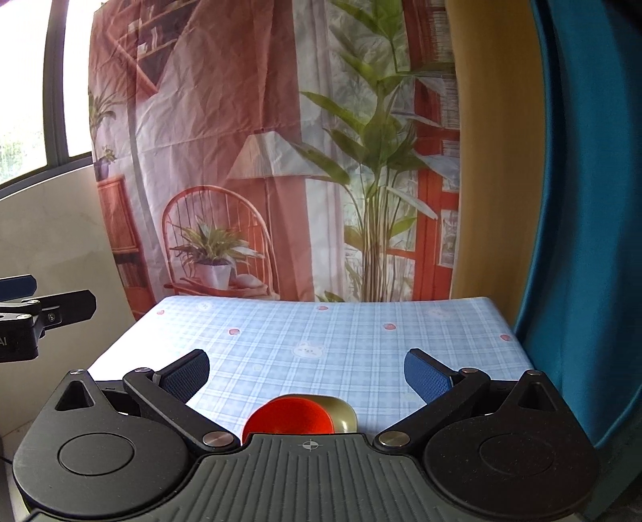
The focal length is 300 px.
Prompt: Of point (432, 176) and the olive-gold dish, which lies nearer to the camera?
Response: olive-gold dish

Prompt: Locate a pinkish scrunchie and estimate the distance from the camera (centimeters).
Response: not visible

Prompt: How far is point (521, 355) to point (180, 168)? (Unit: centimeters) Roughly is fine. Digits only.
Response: 105

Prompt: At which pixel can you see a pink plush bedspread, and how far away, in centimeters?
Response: pink plush bedspread not visible

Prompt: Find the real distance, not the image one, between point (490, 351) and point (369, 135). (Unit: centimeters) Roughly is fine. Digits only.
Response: 57

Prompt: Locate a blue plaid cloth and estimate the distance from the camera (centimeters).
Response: (341, 341), 64 centimetres

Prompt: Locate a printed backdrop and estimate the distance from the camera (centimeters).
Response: (273, 161), 76 centimetres

